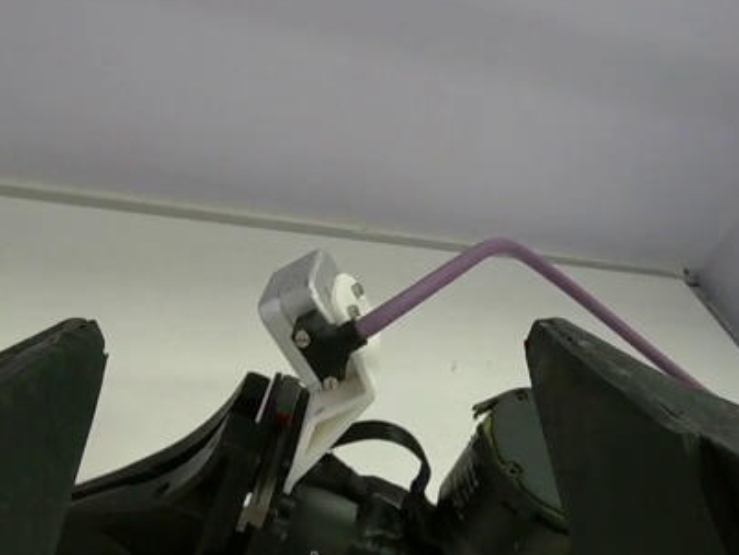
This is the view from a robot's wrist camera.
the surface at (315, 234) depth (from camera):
82 cm
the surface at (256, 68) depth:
71 cm
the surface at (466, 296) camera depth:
83 cm
